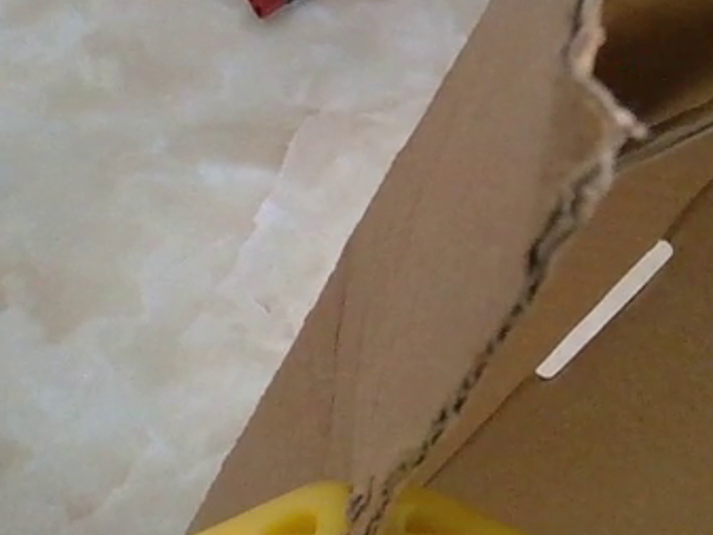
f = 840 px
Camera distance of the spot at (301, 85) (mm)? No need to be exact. 297
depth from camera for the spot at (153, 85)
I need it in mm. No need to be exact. 286
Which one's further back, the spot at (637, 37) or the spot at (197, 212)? spot at (197, 212)
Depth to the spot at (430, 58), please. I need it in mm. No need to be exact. 315
